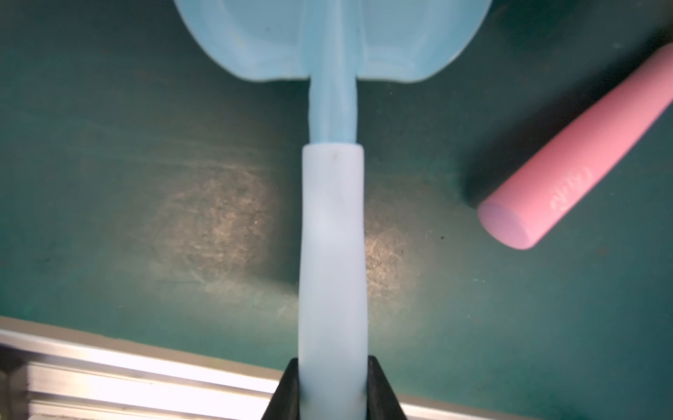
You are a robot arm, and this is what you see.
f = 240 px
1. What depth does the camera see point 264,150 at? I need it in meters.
0.104 meters
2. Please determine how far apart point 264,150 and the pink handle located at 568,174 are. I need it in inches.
5.1 inches
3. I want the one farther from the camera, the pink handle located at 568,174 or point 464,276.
Point 464,276
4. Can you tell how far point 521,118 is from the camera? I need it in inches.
4.3 inches
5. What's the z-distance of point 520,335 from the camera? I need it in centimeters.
16.9 centimeters
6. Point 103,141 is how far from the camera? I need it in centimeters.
9.6 centimeters
